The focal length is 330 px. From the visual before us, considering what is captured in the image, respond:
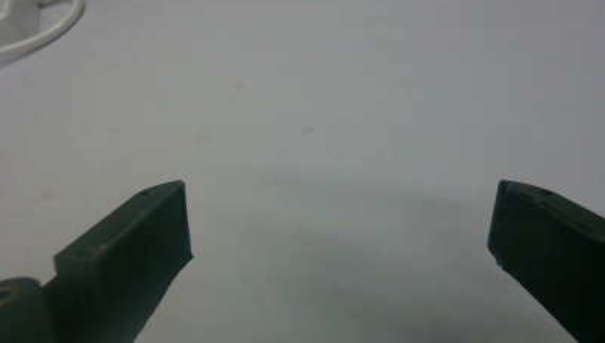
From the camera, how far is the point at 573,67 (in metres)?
0.166

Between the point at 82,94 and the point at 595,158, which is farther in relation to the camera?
the point at 82,94

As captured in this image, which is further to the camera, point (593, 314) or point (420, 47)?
point (420, 47)

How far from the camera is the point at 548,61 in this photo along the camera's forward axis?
17.2cm

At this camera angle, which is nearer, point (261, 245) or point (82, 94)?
point (261, 245)

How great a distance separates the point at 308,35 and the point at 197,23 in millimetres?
93

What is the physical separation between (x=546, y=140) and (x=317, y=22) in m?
0.155

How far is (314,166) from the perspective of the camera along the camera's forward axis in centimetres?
15.8

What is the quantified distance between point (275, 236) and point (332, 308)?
0.038 m

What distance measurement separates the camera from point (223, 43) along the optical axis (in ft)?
0.753

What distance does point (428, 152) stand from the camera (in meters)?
0.152

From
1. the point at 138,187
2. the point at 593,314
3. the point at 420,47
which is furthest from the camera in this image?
the point at 420,47

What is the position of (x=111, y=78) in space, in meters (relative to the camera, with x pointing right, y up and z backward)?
(-0.132, 0.064, -0.228)

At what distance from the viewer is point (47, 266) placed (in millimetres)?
150

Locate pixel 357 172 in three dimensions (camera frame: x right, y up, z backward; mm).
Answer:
(25, 0, -152)

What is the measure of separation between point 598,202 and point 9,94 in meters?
0.350

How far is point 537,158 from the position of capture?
0.141 metres

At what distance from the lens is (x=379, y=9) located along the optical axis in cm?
22.2

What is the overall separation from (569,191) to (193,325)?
0.516ft

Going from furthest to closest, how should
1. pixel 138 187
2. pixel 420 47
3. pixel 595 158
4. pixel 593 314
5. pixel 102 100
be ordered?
pixel 102 100
pixel 420 47
pixel 138 187
pixel 595 158
pixel 593 314

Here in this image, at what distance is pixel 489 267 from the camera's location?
11.9 cm

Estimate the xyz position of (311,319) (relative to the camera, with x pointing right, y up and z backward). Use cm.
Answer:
(0.3, -5.4, -12.0)

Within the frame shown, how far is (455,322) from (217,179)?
0.385 ft
